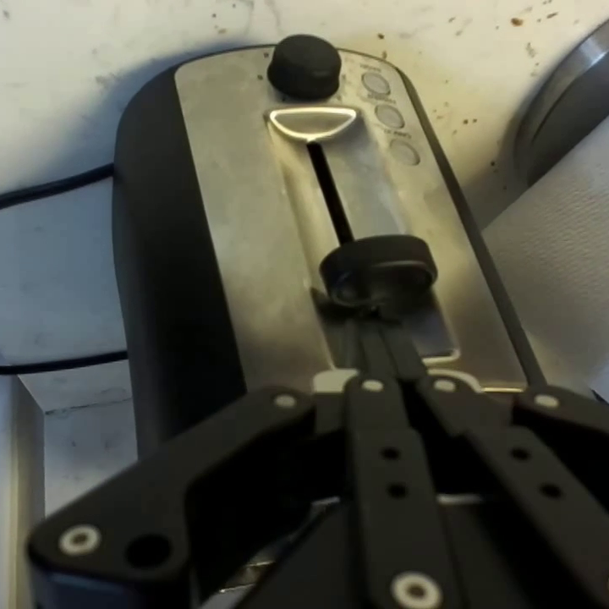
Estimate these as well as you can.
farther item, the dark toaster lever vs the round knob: The round knob
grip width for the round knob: 2.8cm
